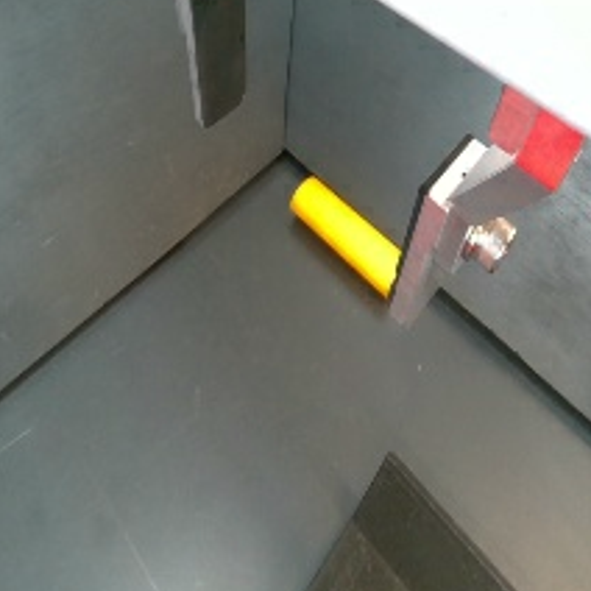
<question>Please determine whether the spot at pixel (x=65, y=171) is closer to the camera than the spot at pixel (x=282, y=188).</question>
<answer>yes</answer>
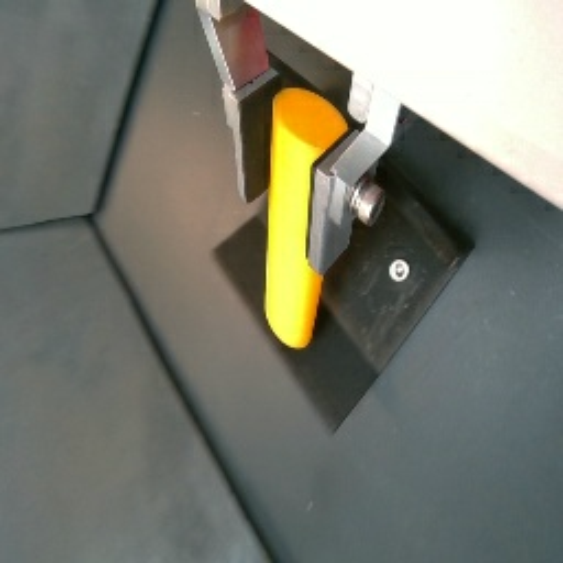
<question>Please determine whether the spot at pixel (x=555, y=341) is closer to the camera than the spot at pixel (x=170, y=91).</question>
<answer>yes</answer>
